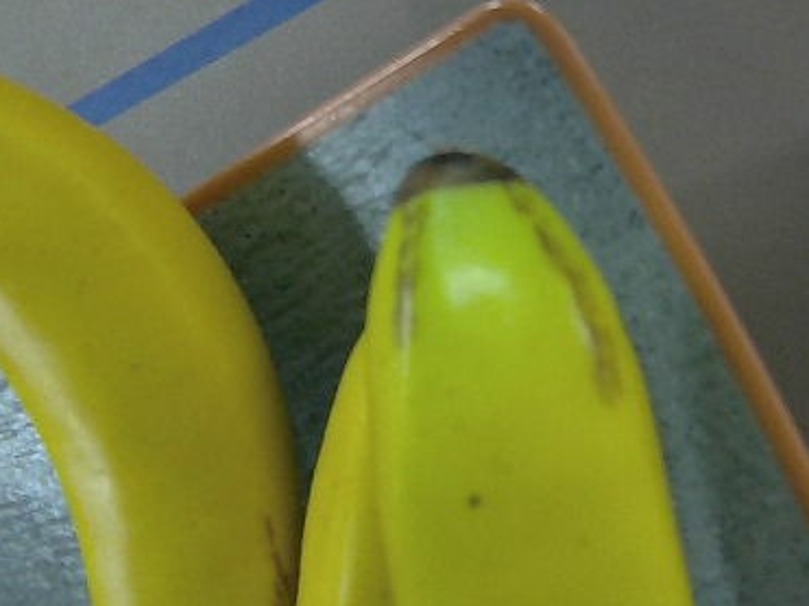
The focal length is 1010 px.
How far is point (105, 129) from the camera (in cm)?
28.3
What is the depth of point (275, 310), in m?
0.192
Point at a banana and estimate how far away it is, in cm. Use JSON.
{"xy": [526, 508], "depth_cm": 11.2}
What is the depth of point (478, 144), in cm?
16.6
